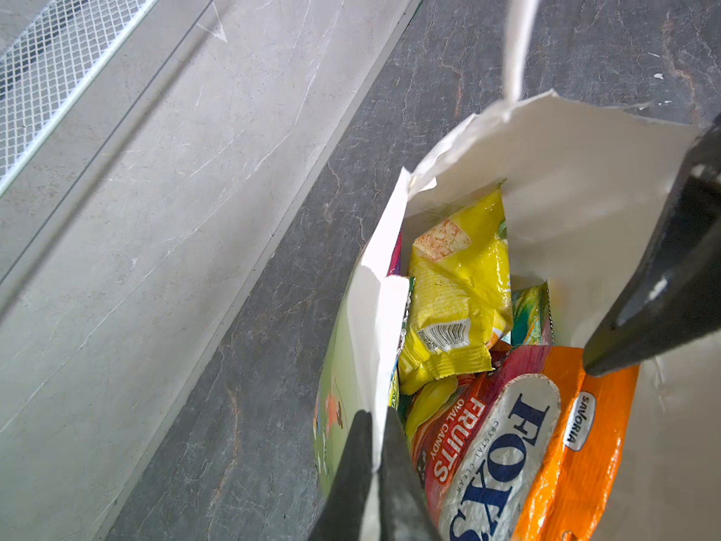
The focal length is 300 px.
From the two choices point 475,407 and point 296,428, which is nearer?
point 475,407

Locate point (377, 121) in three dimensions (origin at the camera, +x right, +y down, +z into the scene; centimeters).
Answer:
(2.9, -22.2, 47.4)

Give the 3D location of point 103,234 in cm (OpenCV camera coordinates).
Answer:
(-26.2, -3.5, 32.3)

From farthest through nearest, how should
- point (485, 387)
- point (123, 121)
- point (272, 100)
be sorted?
point (272, 100) > point (123, 121) > point (485, 387)

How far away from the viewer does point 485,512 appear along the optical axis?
12.1 cm

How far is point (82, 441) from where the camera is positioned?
38.4 centimetres

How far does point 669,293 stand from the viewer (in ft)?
0.235

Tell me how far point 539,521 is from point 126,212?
0.407 metres

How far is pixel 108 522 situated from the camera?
434mm

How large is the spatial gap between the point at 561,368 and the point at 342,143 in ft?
1.467

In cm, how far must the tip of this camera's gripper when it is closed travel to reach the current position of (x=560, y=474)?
7.2

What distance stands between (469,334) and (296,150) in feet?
1.343

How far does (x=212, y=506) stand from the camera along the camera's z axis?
1.269 ft

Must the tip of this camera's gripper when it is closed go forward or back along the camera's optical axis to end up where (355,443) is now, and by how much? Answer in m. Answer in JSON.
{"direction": "back", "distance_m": 0.021}

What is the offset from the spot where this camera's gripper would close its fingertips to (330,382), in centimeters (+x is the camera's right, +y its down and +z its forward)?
(-1.6, -0.6, 2.3)

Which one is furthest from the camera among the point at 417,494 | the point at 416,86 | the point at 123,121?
the point at 416,86

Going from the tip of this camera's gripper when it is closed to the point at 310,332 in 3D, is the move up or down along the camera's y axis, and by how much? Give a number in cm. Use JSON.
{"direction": "down", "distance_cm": 2.9}

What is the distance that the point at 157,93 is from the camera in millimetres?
313

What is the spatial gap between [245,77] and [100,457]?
481mm

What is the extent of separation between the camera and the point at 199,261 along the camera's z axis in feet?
1.357

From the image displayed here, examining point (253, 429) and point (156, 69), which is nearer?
point (156, 69)

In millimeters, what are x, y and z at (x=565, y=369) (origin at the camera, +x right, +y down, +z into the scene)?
(86, 39, 124)

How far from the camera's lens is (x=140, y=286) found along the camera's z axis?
0.368 meters

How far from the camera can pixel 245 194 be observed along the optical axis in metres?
0.431

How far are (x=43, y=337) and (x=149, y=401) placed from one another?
0.156 m

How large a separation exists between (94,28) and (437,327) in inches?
11.35

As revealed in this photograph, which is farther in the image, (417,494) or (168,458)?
(168,458)
